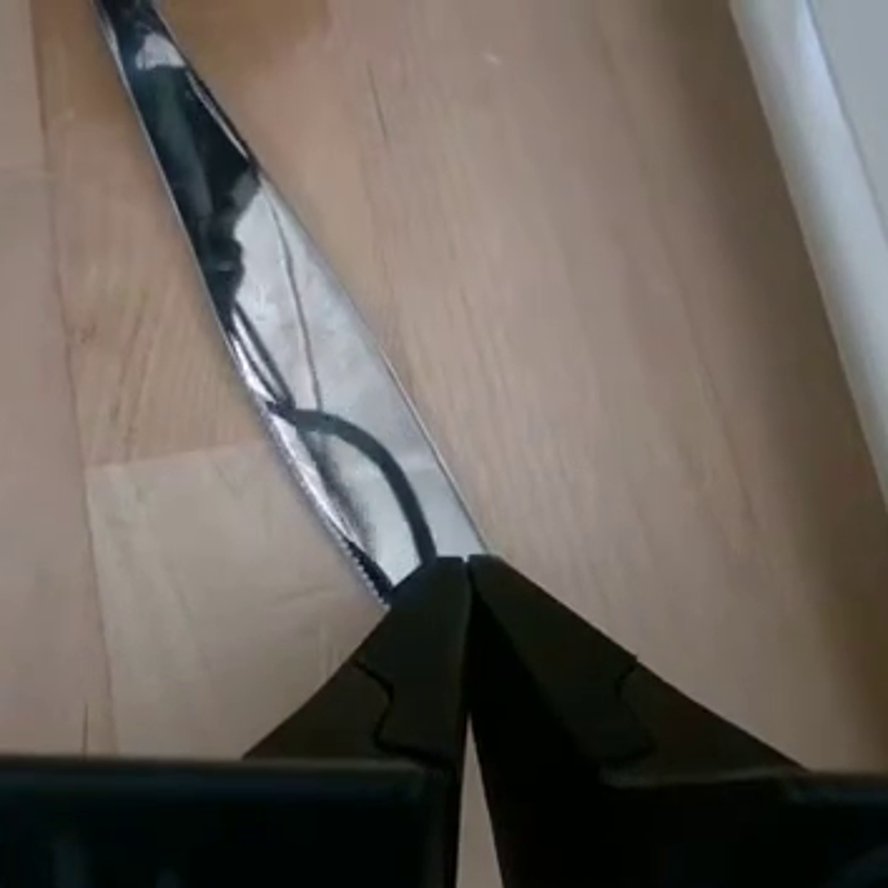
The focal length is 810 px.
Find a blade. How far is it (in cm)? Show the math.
Pixel: (302, 349)
Endpoints: (216, 317), (322, 258)
Apparent size = sqrt((322 - 216)^2 + (317 - 258)^2) = 121 px
Physical size: about 1.4 cm
Distance = focal length * physical size / apparent size = 810 * 1.4 / 121 = 9.4 cm
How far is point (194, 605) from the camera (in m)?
0.088
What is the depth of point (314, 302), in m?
0.094
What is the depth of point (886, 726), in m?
0.097
